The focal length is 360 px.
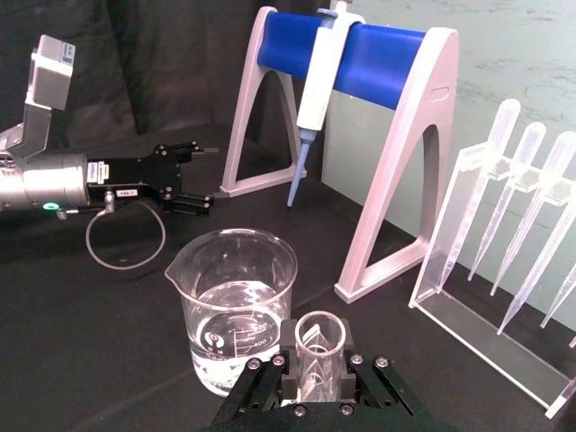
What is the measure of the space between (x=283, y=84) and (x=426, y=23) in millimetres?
365

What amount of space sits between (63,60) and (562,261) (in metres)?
0.791

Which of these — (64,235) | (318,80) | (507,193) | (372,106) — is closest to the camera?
(507,193)

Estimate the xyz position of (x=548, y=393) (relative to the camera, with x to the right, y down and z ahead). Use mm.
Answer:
(233, 158, 314)

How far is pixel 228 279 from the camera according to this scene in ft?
1.096

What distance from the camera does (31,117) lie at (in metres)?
0.293

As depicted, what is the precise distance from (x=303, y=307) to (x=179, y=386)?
148 millimetres

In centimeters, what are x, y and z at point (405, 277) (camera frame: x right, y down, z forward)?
(14.7, 7.6, 44.0)

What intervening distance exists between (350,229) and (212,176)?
0.276 meters

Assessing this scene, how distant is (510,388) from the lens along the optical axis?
0.320 m

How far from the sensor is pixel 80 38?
65.1cm

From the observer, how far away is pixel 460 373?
331 mm

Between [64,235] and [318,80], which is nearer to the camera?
[318,80]

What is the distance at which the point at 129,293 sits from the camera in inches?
15.63

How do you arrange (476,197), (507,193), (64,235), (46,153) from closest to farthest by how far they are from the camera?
(507,193)
(476,197)
(64,235)
(46,153)

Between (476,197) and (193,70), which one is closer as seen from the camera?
(476,197)

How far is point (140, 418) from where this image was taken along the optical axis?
0.946ft

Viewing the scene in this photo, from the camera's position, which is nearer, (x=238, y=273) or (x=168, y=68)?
(x=238, y=273)

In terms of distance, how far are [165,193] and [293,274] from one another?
0.197 meters

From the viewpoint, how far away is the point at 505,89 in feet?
2.045

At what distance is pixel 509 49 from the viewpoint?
23.58 inches

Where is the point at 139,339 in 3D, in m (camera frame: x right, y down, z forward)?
(-0.146, 0.122, 0.348)

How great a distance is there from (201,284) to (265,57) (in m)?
0.334
